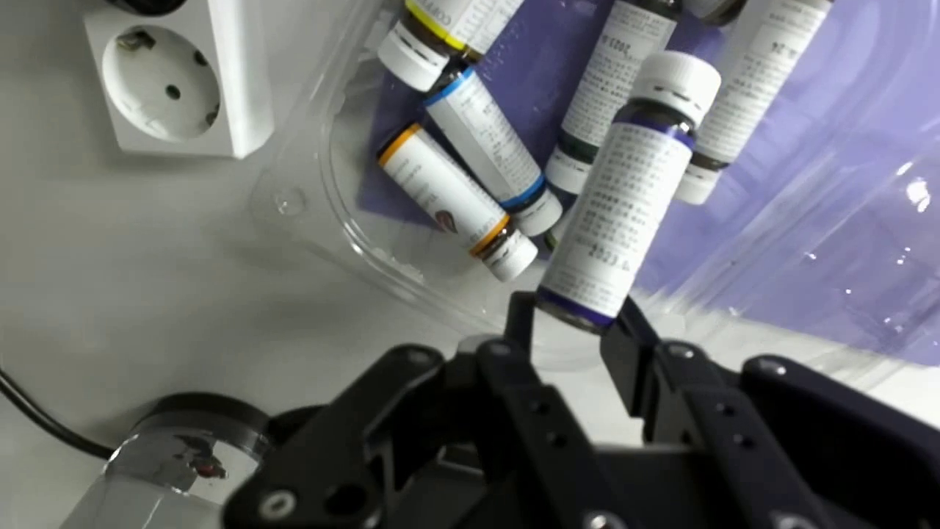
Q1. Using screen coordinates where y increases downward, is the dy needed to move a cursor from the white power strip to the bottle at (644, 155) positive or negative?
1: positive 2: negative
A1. 1

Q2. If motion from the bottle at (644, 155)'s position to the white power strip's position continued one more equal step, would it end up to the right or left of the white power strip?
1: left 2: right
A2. 1

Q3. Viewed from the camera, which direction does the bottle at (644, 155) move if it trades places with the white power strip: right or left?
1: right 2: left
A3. 2

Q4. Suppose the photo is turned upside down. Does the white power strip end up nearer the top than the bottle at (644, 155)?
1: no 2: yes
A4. 1

